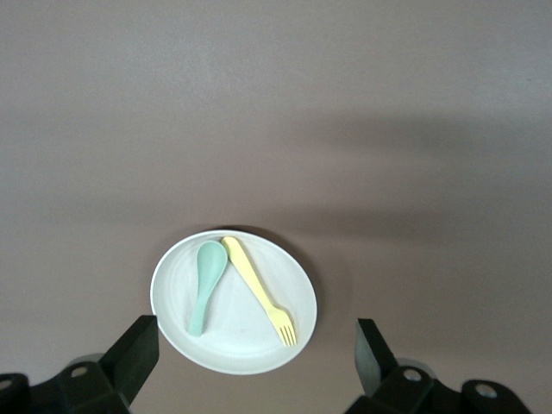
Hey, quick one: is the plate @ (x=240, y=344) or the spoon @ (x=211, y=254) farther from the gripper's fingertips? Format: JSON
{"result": "plate"}
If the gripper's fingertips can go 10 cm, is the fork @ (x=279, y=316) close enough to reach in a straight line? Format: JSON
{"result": false}
